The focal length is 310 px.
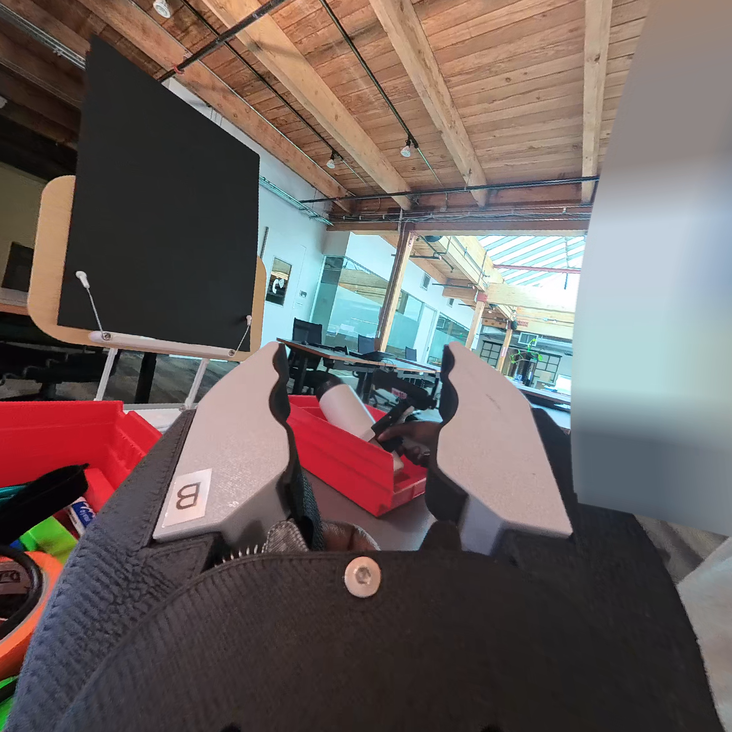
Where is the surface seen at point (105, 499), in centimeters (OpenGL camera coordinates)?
(-25.9, -13.2, -30.5)

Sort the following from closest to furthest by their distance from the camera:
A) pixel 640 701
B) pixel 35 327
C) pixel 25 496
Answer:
pixel 640 701 < pixel 25 496 < pixel 35 327

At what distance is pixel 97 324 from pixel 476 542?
561mm

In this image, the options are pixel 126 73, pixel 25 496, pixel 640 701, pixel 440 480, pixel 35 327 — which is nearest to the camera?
pixel 640 701

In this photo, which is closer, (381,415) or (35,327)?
(381,415)

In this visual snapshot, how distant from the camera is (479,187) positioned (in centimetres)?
370.9

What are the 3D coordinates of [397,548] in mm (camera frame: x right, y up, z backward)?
(40, -233, -392)

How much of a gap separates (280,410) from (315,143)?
17.710 feet

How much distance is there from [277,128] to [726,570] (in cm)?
550.6

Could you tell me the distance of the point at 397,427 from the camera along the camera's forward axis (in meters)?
0.496

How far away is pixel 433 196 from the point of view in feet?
15.846

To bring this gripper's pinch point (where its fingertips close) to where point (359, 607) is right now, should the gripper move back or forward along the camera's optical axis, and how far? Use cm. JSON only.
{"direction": "back", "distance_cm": 9.7}

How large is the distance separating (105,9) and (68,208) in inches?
168.02

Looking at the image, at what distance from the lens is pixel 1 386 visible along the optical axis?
84.33 inches

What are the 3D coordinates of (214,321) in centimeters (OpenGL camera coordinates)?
(-28.4, 8.2, -57.3)

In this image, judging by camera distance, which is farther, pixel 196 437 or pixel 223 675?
pixel 196 437

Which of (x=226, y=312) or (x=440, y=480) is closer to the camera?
(x=440, y=480)

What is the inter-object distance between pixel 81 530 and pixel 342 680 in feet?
1.173

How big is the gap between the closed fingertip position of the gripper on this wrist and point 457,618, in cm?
11.0

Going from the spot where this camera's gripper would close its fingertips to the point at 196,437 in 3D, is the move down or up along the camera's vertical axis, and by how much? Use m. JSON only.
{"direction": "down", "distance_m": 0.028}

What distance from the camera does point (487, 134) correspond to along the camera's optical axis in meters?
3.401

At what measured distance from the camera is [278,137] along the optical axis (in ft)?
14.235

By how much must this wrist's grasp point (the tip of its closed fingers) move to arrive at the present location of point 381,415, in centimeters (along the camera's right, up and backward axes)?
(3.5, -11.9, -53.8)

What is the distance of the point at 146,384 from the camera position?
1.917 m

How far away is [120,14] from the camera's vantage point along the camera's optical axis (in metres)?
2.846

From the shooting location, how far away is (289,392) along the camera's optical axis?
12.799ft

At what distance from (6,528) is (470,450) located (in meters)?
0.348
